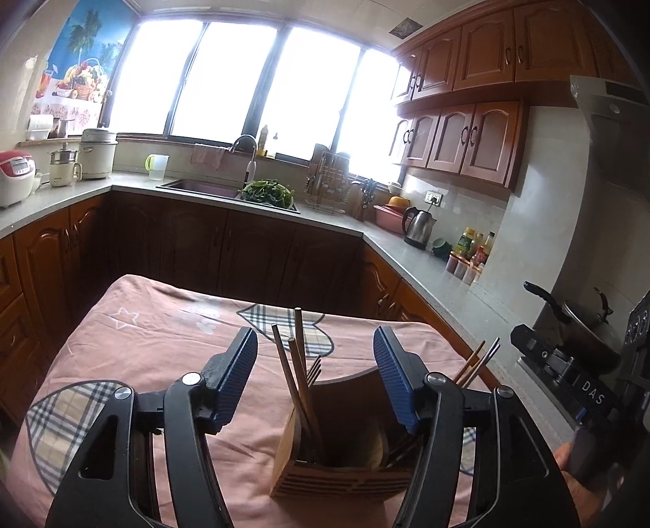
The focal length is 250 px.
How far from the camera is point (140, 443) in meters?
0.049

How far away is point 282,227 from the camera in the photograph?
125.7 cm

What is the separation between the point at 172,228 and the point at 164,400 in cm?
131.1

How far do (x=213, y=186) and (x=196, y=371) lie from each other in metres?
1.421

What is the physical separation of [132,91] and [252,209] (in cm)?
171.4

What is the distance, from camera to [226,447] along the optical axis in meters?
0.227

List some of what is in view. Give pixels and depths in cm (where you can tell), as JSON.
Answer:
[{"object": "fork", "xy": [315, 367]}, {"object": "pink cloth", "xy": [154, 337], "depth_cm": 34.5}, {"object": "sink", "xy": [199, 187]}, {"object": "wok", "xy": [585, 325]}, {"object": "kettle", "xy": [418, 227], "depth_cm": 141.0}, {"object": "wooden utensil holder", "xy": [345, 459], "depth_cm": 17.6}]

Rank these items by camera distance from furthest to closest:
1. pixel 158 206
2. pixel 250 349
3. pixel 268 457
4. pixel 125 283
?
1. pixel 158 206
2. pixel 125 283
3. pixel 268 457
4. pixel 250 349

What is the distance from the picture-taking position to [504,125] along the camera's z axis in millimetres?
713

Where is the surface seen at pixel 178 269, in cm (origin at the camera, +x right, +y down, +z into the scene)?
(-74.4, 1.4, 124.7)

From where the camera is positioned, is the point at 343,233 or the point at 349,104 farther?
the point at 349,104

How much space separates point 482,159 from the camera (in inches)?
34.24

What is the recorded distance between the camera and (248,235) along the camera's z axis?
124.7 centimetres

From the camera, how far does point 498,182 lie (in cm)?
77.0

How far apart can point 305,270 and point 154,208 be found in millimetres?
890

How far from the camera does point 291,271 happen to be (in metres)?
1.366

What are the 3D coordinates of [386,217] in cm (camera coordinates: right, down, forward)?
(50.6, -33.2, 164.3)

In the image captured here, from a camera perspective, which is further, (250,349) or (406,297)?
(406,297)
